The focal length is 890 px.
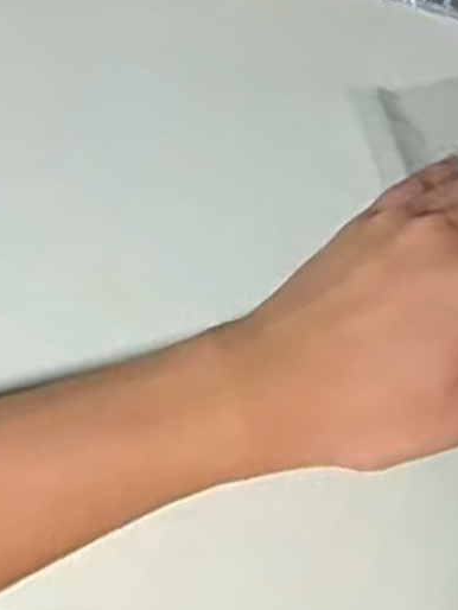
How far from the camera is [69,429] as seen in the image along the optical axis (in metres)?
0.320

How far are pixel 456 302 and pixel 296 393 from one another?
0.063 m

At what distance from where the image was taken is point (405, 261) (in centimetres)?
30.6

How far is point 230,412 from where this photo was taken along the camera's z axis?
307mm

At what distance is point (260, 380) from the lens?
0.307 meters

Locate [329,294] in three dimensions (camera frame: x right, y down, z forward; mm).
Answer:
(35, -4, 312)

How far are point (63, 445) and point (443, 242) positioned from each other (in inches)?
5.85

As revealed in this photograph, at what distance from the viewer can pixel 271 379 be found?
0.307 meters

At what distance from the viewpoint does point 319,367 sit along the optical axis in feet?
0.998

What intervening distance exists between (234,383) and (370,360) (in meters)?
0.048

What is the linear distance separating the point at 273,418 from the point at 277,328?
31 millimetres

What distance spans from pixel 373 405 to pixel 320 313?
36 millimetres

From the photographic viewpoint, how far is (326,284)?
1.033 feet

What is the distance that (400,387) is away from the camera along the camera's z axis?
29.8 centimetres

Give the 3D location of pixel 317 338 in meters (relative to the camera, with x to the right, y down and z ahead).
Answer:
(0.031, 0.012, 0.306)

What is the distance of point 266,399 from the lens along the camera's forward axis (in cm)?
30.6

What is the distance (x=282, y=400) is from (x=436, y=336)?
0.056 metres

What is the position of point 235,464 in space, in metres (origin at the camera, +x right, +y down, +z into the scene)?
(0.003, 0.055, 0.311)
